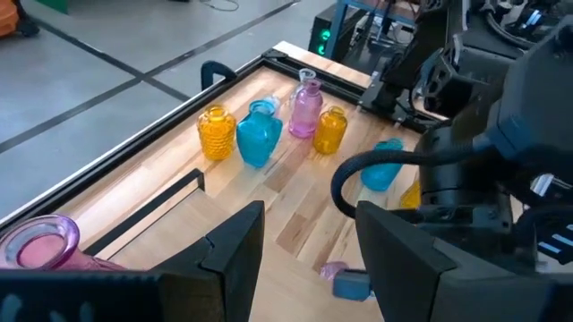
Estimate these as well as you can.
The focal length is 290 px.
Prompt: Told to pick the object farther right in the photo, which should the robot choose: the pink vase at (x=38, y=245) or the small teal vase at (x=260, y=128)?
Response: The small teal vase

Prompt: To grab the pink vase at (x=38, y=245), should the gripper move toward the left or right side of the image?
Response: Left

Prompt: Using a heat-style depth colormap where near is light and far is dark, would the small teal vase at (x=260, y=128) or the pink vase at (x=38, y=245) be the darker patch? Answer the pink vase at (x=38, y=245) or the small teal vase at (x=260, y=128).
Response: The small teal vase

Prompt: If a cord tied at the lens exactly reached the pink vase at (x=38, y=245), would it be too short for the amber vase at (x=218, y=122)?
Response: Yes

